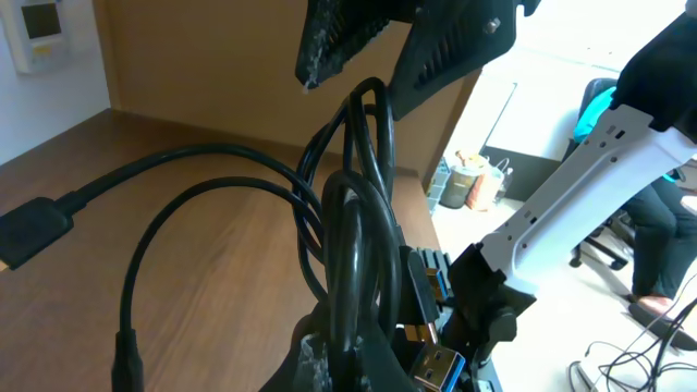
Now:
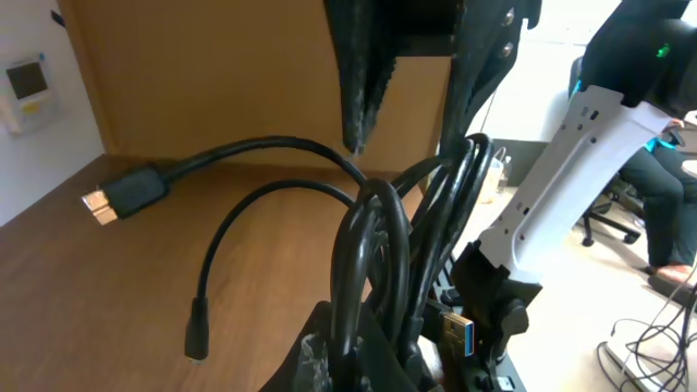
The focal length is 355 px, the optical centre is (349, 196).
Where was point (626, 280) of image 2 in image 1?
[608, 305]
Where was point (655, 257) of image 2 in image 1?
[638, 286]
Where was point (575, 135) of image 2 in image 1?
[596, 152]
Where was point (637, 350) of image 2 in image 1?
[609, 373]
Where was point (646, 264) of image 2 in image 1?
[628, 291]
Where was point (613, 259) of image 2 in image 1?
[598, 283]
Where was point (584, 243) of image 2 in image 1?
[571, 263]
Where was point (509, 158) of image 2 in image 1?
[510, 170]
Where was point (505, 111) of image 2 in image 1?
[513, 124]
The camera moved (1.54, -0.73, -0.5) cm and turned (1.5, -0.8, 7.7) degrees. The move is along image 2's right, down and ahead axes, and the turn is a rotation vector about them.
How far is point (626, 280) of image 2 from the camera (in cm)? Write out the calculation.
Same point in image 1: (608, 305)
Lens distortion: small
Corrected for the turn = (608, 305) rotated by (-1.5, 0.8, -7.7) degrees = (631, 280)
Parallax in x = 631 − 626 = 5 px, too small to triangulate
Estimated depth ≈ 196.7 cm
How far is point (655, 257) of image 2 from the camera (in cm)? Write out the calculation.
Same point in image 1: (638, 286)
Lens distortion: small
Corrected for the turn = (638, 286) rotated by (-1.5, 0.8, -7.7) degrees = (658, 256)
Parallax in x = 658 − 655 = 3 px, too small to triangulate
Estimated depth ≈ 189.4 cm
